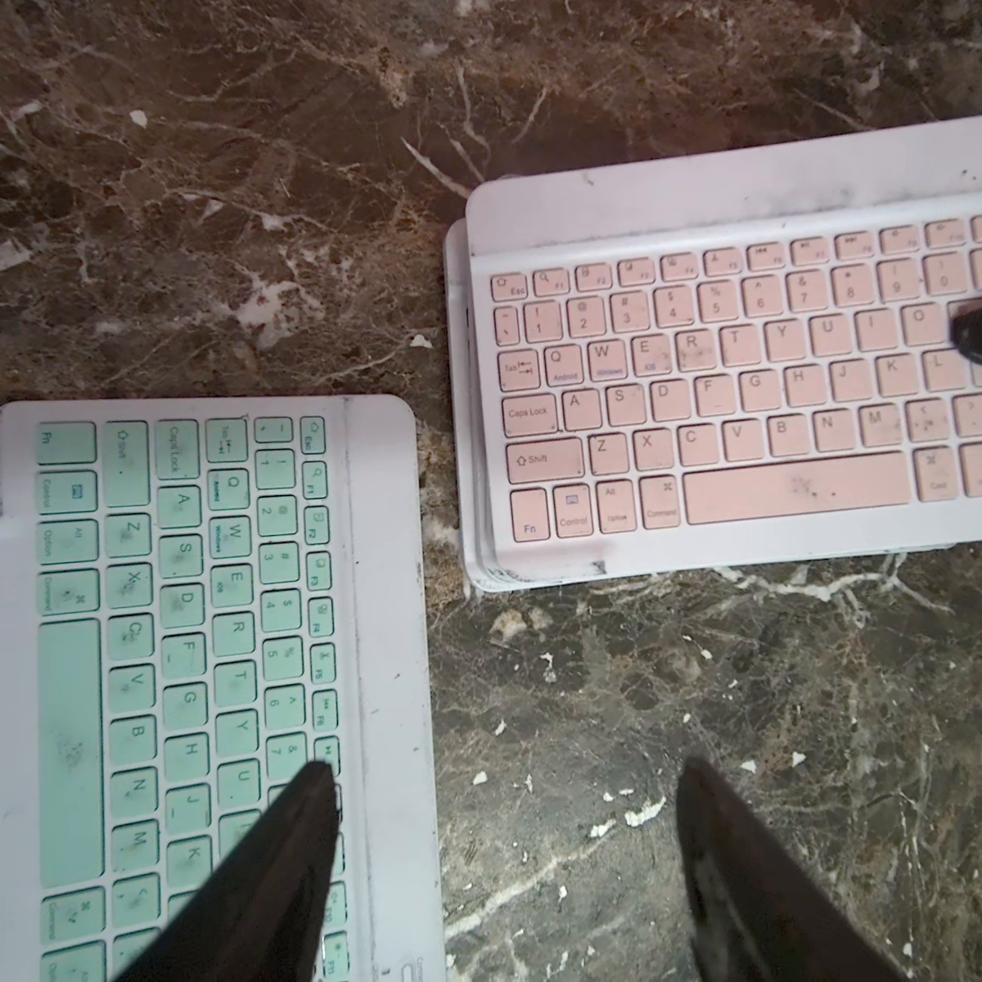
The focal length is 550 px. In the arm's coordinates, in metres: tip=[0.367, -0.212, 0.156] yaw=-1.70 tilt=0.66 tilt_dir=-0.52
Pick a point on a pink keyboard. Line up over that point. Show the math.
Pink keyboard: at (749, 383)
Spot straight below the gripper: (409, 658)
Gap right in the picture ≈ 0.121 m
Gap up in the picture ≈ 0.099 m
Picture right, in the arm's axes = (cos(yaw), sin(yaw)) = (cos(-1.70), sin(-1.70)) = (-0.129, -0.992)
Picture up, in the arm's axes = (-sin(yaw), cos(yaw)) = (0.992, -0.129)
Move = gap right × picture right + gap up × picture up = 0.121 × (-0.129, -0.992) + 0.099 × (0.992, -0.129) = (0.083, -0.133) m
New position = tip + move = (0.367, -0.212) + (0.083, -0.133) = (0.450, -0.345) m
Distance to move = √(0.083² + (-0.133)²) = 0.157 m
Lined up to begin with (within 0.02 m)? 0.157 ≥ 0.02, so no
